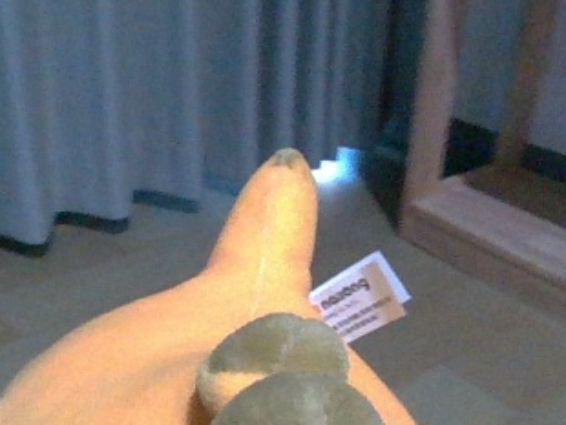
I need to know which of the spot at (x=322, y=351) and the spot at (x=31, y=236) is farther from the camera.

The spot at (x=31, y=236)

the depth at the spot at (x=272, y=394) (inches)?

Approximately 2.9 inches

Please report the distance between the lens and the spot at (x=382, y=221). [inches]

Approximately 52.5 inches

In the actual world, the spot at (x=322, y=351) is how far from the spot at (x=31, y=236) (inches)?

Approximately 43.8 inches

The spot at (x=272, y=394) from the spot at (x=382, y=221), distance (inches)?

Approximately 50.1 inches

